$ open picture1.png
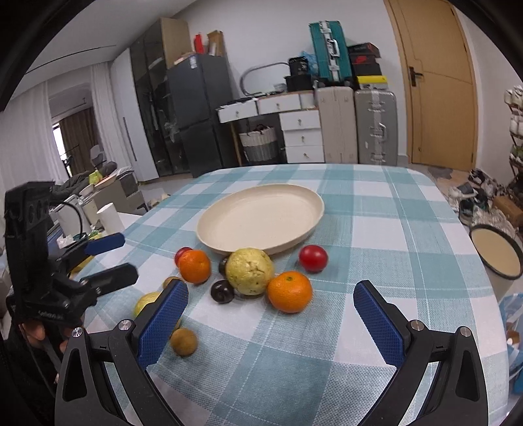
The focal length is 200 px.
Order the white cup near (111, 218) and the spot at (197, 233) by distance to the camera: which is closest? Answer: the spot at (197, 233)
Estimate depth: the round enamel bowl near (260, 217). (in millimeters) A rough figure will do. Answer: 326 mm
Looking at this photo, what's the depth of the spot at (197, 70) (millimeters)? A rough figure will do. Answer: 1449 mm
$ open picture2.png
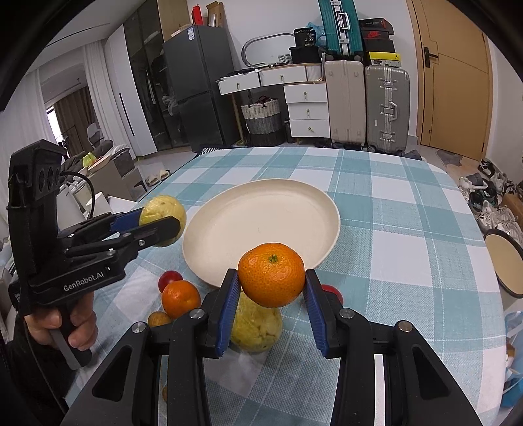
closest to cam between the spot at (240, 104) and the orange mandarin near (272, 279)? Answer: the orange mandarin near (272, 279)
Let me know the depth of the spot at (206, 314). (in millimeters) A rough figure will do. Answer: 77 mm
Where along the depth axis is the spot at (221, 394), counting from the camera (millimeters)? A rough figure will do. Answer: 120 mm
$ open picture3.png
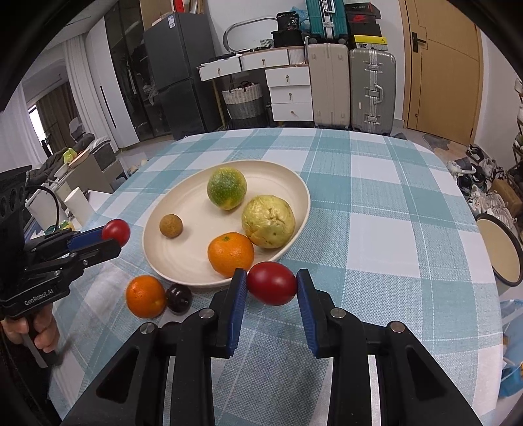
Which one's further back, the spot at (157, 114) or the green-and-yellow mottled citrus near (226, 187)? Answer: the spot at (157, 114)
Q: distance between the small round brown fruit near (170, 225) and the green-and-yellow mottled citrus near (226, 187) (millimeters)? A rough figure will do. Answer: 78 mm
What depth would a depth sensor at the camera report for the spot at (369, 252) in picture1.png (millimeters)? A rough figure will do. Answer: 222 mm
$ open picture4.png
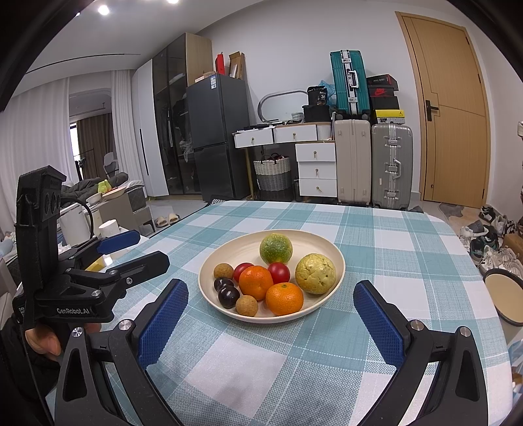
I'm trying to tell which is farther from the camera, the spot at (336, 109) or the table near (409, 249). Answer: the spot at (336, 109)
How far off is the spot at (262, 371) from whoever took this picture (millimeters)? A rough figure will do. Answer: 148 mm
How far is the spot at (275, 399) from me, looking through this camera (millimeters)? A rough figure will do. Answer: 120 mm
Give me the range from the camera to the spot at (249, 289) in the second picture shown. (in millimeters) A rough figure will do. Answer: 107 mm
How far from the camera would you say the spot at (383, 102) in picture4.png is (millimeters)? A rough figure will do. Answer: 1222 mm
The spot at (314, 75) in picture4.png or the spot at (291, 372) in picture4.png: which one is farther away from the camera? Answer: the spot at (314, 75) in picture4.png
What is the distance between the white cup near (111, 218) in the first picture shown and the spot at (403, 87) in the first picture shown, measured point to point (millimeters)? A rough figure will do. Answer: 2402 mm
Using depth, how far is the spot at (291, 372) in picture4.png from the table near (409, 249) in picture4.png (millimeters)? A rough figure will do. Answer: 275 mm
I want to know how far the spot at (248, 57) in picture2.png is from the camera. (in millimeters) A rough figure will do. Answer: 1513 mm
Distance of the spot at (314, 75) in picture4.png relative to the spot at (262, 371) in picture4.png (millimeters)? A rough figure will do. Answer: 2246 mm
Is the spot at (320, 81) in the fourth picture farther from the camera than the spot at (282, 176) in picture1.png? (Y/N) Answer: Y
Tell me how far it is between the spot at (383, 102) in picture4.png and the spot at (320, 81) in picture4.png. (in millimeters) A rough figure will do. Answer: 710 mm
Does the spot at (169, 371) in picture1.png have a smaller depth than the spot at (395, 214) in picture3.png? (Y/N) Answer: Y
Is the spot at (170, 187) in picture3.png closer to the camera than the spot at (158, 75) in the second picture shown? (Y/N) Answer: Y
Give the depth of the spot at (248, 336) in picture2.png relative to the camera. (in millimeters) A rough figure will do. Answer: 126 mm
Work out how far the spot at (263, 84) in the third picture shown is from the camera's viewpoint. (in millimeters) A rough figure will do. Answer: 1497 mm
